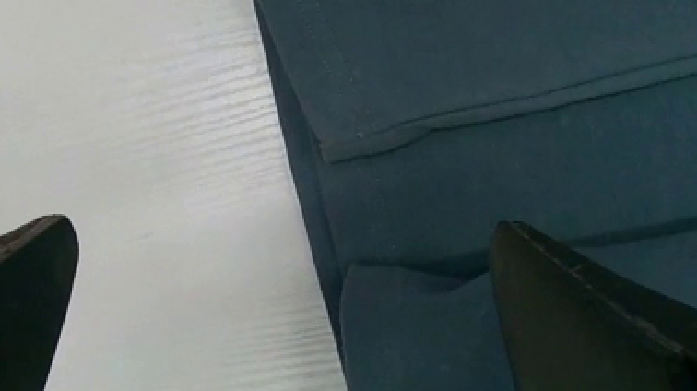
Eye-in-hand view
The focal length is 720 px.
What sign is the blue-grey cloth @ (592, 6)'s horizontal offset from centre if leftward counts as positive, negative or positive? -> Negative.
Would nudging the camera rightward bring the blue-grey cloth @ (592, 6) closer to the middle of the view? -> Yes.
